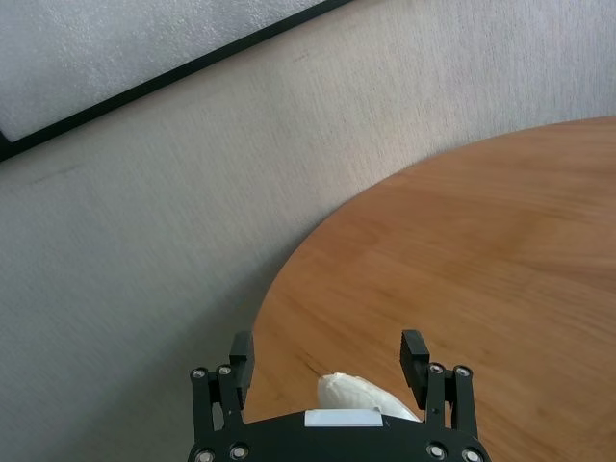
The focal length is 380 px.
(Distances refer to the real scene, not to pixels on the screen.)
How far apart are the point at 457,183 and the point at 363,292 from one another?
208 mm

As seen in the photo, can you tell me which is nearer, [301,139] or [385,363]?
[385,363]

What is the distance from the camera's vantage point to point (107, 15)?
1.187 ft

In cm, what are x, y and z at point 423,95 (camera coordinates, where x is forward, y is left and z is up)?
(53.9, -17.1, 20.0)

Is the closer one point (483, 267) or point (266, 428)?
point (266, 428)

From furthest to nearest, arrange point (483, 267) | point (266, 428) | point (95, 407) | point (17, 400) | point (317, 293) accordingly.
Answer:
point (95, 407)
point (17, 400)
point (317, 293)
point (483, 267)
point (266, 428)

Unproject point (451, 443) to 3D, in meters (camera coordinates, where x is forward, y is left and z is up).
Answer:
(0.101, -0.040, -0.056)

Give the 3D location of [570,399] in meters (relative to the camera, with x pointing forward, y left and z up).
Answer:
(0.232, -0.166, -0.102)

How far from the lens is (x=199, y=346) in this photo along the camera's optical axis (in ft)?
1.845

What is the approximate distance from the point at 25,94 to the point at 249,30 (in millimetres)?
233

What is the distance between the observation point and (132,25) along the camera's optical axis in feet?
1.221

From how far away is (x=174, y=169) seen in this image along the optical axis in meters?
0.460

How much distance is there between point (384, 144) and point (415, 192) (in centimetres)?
9.0

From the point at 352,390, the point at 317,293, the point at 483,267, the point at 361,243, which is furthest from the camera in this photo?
the point at 361,243

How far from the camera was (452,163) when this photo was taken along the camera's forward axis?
53.0 centimetres

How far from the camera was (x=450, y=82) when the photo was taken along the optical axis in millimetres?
547

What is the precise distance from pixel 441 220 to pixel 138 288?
0.393 metres

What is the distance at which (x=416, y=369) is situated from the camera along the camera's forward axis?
0.493 ft

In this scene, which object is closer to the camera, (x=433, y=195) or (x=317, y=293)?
(x=317, y=293)

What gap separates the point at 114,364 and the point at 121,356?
0.016 meters

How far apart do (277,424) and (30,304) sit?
48.2 centimetres

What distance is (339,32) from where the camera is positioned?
0.466 metres

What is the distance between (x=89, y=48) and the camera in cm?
36.6
